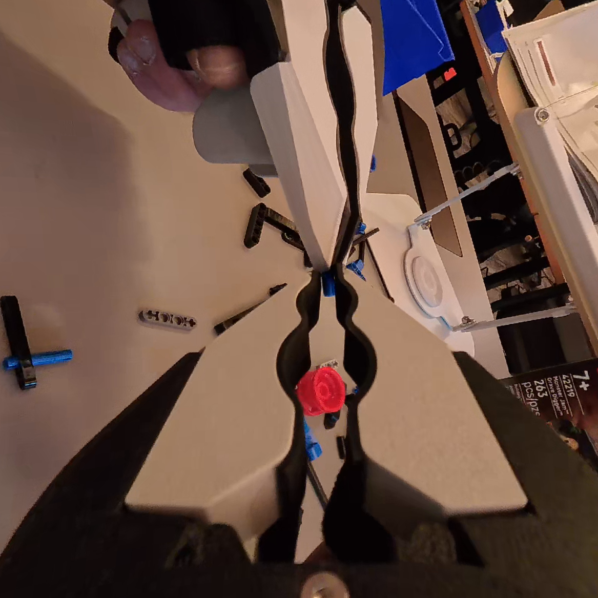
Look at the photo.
the surface at x=60, y=161 z distance from camera (millimeters) = 221
the surface at x=369, y=413 camera depth (millimeters) = 77
depth order the surface at x=229, y=23 vs the surface at x=437, y=515 - farther = surface at x=229, y=23
range offset the surface at x=91, y=276 behind the surface at x=315, y=203 (millimeters) = 75
viewer distance to the surface at x=387, y=220 (millimeters) = 462
est. distance the surface at x=315, y=203 to the surface at x=387, y=220 (millimeters) = 344
